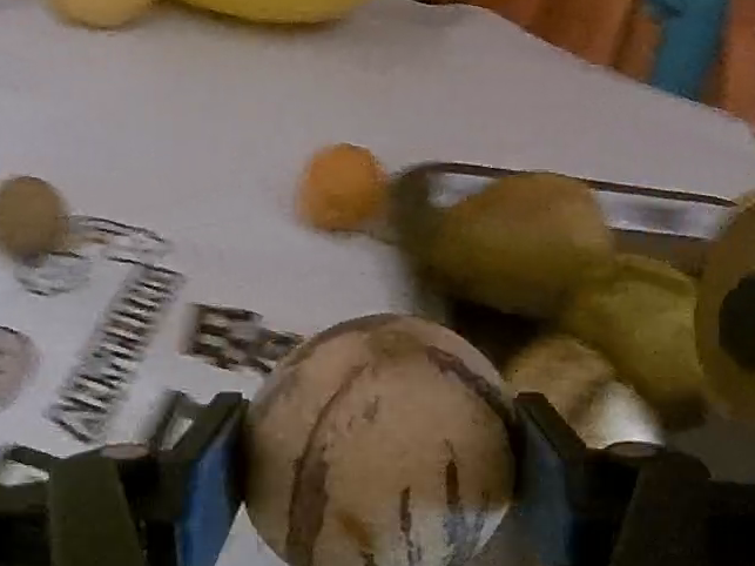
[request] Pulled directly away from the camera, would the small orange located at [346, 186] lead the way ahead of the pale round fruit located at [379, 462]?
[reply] Yes
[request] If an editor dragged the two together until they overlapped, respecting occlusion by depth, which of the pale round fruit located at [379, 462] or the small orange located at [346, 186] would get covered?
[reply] The small orange
